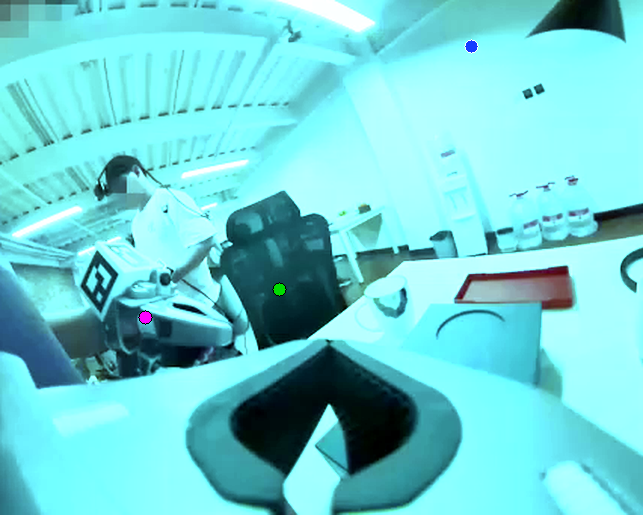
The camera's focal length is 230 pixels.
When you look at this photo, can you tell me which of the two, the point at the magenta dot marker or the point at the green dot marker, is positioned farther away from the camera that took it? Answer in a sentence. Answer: Of the point at the magenta dot marker and the point at the green dot marker, the more remote from the camera is the point at the green dot marker.
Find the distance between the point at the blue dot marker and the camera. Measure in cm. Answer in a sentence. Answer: The depth at the point at the blue dot marker is 146 cm.
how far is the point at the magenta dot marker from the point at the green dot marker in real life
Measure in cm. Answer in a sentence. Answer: The 3D distance between the point at the green dot marker and the point at the magenta dot marker comes to 79 cm.
